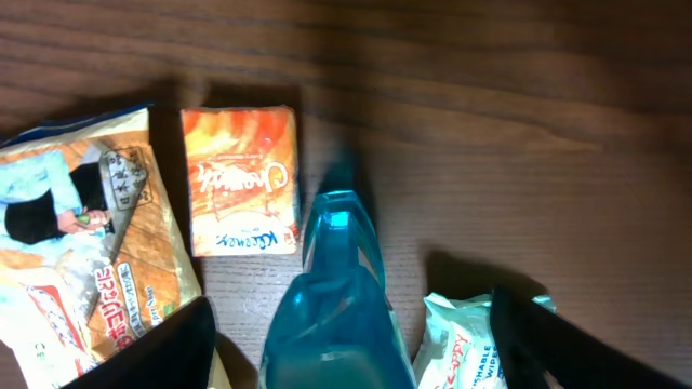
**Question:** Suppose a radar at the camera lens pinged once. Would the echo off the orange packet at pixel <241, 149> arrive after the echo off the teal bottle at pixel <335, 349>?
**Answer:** yes

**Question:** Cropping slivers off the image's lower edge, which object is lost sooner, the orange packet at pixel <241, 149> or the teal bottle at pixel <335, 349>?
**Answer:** the teal bottle

